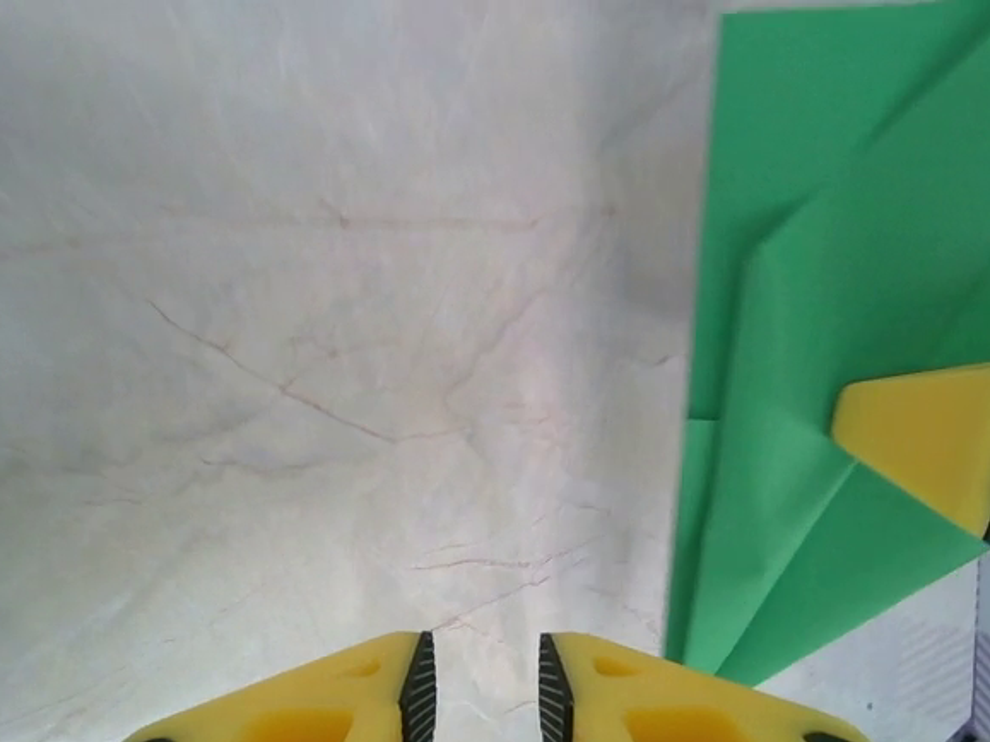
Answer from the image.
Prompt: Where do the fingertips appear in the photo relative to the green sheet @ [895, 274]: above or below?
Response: Below.

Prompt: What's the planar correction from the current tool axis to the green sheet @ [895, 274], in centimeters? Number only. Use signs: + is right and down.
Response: [9.5, -3.4]

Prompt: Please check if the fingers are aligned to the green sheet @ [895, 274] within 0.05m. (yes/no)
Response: No.

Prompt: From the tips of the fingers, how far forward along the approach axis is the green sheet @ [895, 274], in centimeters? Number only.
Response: 8.3

